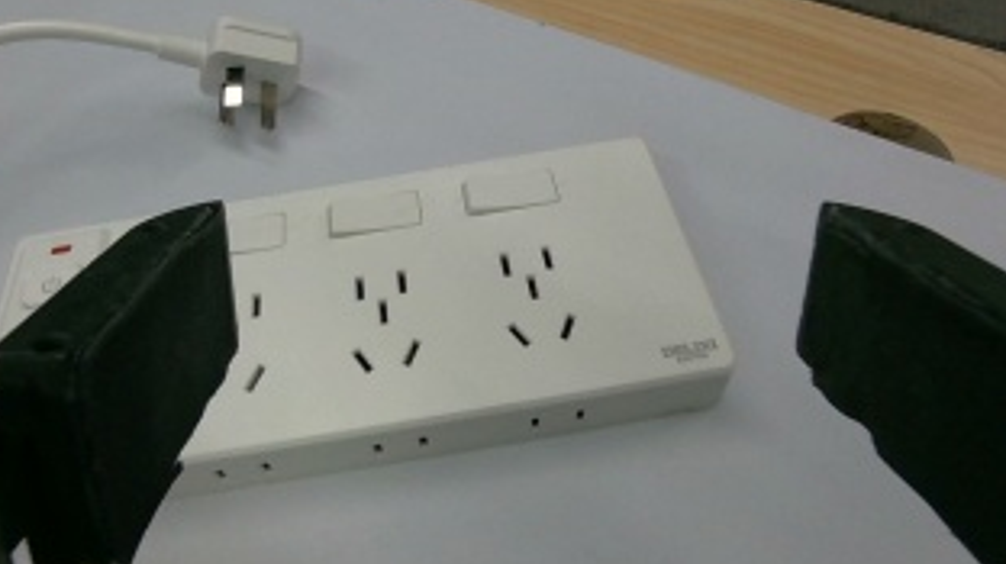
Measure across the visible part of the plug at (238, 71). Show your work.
Real span ≈ 3.4 cm
Endpoints: (205, 65), (294, 83)
Apparent span = √((294 − 205)² + (83 − 65)²) = 91 px
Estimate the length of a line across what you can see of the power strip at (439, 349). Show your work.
Real span ≈ 8.6 cm
Endpoints: (411, 176), (456, 450)
Apparent span = √((456 − 411)² + (450 − 176)²) = 278 px
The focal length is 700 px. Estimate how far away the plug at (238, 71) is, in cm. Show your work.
Distance = focal length × real span ÷ apparent span = 700 × 3.4 ÷ 91 = 26.2 cm
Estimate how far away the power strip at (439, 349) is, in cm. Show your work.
Distance = focal length × real span ÷ apparent span = 700 × 8.6 ÷ 278 = 21.7 cm
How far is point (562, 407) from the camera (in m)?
0.188
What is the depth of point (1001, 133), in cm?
28.0
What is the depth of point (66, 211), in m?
0.272
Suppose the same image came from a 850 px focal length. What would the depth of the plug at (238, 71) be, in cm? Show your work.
Distance = focal length × real span ÷ apparent span = 850 × 3.4 ÷ 91 = 31.8 cm
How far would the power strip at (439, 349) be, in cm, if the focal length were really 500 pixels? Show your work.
Distance = focal length × real span ÷ apparent span = 500 × 8.6 ÷ 278 = 15.5 cm
